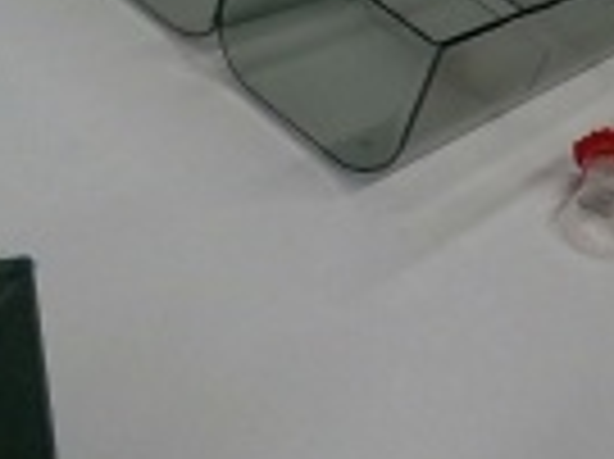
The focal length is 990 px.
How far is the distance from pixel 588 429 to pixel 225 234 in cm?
9.0

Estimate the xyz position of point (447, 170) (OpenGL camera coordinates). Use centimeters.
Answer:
(3.8, 1.6, -26.0)

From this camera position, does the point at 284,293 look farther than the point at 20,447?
Yes

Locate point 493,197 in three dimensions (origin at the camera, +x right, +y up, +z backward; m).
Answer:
(0.050, 0.008, -0.256)

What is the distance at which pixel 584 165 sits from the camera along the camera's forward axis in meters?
0.258

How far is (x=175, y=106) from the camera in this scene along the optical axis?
0.250 meters

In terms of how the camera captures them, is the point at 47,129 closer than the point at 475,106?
Yes

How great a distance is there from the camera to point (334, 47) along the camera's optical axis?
0.755 feet

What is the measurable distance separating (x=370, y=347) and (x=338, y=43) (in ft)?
0.231

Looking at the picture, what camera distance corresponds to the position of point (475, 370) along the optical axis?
212 millimetres

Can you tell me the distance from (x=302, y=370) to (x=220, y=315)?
0.067 feet

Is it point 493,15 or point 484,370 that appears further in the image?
point 493,15

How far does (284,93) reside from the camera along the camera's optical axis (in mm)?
250

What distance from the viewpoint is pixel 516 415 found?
0.674 ft

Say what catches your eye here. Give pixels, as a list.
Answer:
- ring (611, 179)

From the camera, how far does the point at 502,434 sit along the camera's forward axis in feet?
0.660

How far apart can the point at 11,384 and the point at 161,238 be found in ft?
0.448

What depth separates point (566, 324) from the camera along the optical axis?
0.229 metres
